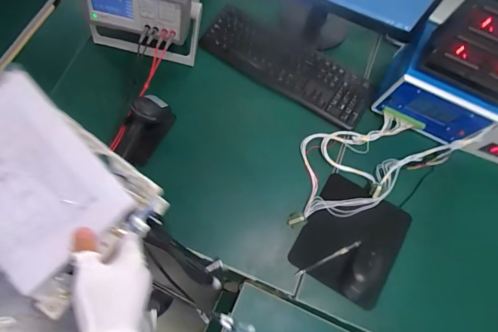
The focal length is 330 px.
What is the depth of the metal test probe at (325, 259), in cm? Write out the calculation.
Edge pixels: (295, 275), (361, 242)
Physical size ≈ 15.6 cm
Size in the image = √((361 - 295)² + (275 - 242)²) = 74 px
Distance = focal length · physical size / size in the image = 330 · 15.6 / 74 = 69.6 cm
